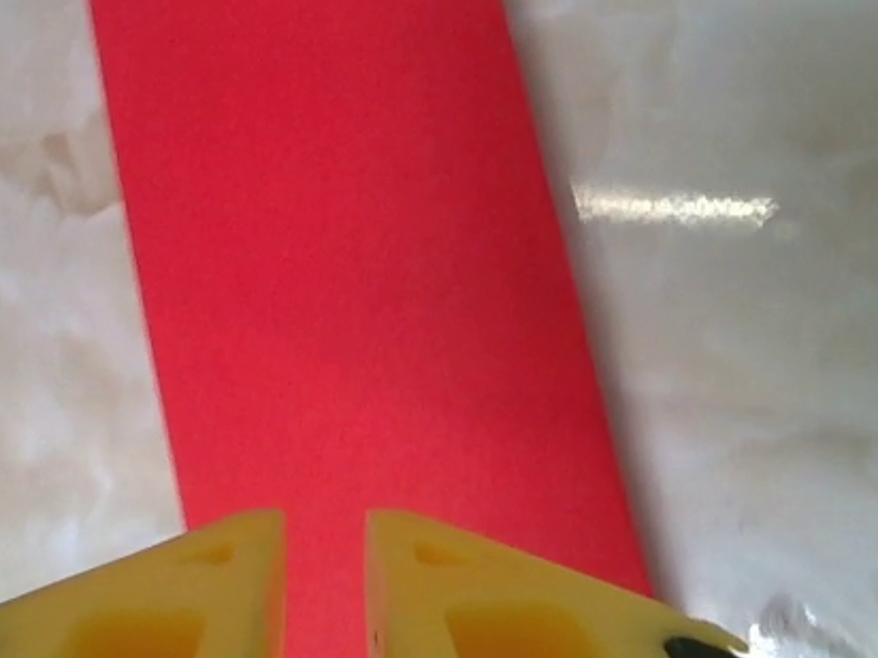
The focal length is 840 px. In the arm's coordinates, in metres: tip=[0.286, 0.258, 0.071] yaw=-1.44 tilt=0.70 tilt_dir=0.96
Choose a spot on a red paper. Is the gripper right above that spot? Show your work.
Red paper: at (361, 303)
Going straight down, the gripper lands at: (514, 433)
Error right in the picture ~ -0.031 m
Error up in the picture ~ 0.021 m
Picture right, in the arm's axes = (cos(yaw), sin(yaw)) = (cos(-1.44), sin(-1.44)) = (0.130, -0.991)
Picture up, in the arm's axes = (-sin(yaw), cos(yaw)) = (0.991, 0.130)
Move = error right * picture right + error up * picture up = -0.031 * (0.130, -0.991) + 0.021 * (0.991, 0.130) = (0.017, 0.033) m
Goal = tip + move = (0.286, 0.258) + (0.017, 0.033) = (0.303, 0.291) m
Length of the move = sqrt(0.017**2 + 0.033**2) = 0.037 m
Lined up (within 0.02 m)? 0.037 >= 0.02, so no
